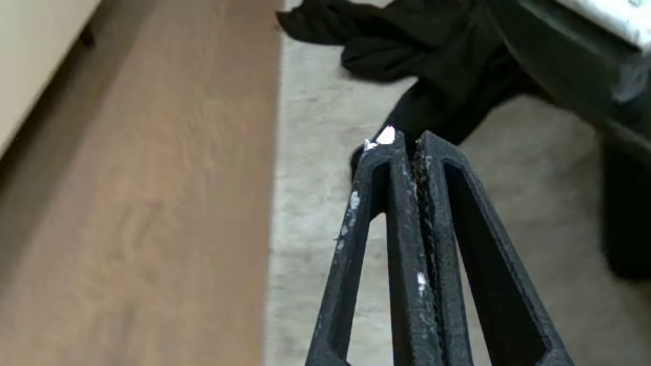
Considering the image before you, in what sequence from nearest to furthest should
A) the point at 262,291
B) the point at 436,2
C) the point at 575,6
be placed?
the point at 575,6 → the point at 262,291 → the point at 436,2

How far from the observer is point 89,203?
3.719 feet

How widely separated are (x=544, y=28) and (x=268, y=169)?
64.5 cm

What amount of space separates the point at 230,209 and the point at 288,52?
484mm

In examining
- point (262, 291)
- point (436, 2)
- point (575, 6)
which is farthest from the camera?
point (436, 2)

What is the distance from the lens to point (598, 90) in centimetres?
49.4

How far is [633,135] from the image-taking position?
0.453 m

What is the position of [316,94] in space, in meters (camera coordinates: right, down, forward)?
(-0.012, -0.171, 1.295)

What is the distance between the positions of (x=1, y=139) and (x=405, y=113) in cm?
64.0

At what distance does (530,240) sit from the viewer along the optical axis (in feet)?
3.043

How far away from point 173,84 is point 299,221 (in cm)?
52.3

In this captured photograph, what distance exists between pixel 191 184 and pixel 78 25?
0.465 m

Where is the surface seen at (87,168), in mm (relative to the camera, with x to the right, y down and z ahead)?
(-413, -26, 1211)

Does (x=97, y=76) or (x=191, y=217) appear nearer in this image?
(x=191, y=217)

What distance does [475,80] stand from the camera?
3.611 feet

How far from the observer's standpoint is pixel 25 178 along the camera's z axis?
1211 mm

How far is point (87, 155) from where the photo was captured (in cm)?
123.9

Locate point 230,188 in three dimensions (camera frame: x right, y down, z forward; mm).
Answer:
(-149, 8, 1115)

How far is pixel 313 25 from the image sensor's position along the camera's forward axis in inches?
57.14

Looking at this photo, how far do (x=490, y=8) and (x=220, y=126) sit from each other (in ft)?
2.401

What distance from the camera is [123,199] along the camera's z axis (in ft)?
3.714

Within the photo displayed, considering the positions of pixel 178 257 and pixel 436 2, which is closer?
pixel 178 257
